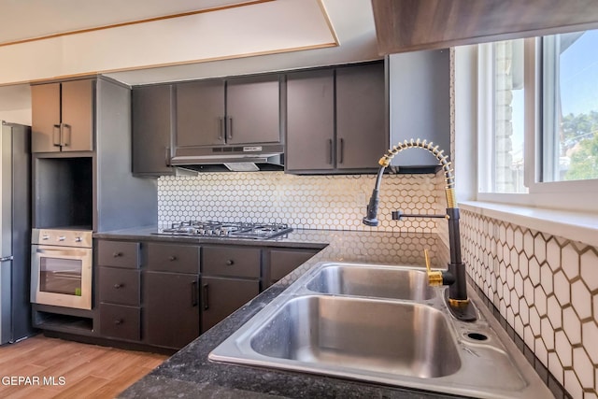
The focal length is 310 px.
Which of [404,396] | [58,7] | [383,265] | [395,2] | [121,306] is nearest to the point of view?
[404,396]

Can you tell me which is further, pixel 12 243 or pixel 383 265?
pixel 12 243

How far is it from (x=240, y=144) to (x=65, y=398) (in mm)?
2003

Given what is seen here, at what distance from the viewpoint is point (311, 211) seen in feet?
8.73

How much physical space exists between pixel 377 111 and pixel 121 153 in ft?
7.20

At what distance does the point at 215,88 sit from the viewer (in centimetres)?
258

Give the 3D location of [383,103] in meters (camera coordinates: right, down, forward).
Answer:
(0.62, -0.70, 2.23)

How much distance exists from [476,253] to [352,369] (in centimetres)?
74

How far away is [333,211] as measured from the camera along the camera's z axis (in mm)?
2609

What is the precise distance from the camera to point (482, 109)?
1.41 meters

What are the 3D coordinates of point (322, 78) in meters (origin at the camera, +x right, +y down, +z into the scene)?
(0.18, -0.94, 2.36)

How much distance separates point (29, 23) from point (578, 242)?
3.26m

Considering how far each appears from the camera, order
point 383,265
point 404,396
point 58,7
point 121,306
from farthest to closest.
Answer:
point 121,306, point 58,7, point 383,265, point 404,396

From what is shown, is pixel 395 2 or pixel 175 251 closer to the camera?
pixel 395 2

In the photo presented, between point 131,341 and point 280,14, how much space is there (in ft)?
8.53

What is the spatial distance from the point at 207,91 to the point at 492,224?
7.85ft

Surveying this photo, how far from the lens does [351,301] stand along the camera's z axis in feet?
3.06

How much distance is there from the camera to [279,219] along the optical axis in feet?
8.98

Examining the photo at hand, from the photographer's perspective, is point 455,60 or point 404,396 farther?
point 455,60

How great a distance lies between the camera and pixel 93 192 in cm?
248

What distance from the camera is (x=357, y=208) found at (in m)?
2.55

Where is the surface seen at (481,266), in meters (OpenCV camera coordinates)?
(0.59, 0.22, 1.00)

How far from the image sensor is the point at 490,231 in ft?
2.93
